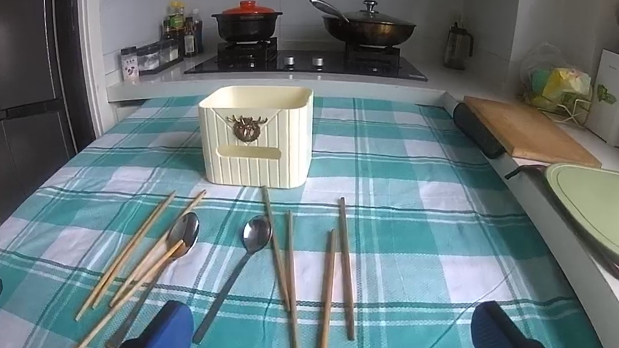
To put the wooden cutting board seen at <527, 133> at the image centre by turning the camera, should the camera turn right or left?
right
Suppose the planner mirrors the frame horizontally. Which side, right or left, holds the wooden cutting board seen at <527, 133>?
left
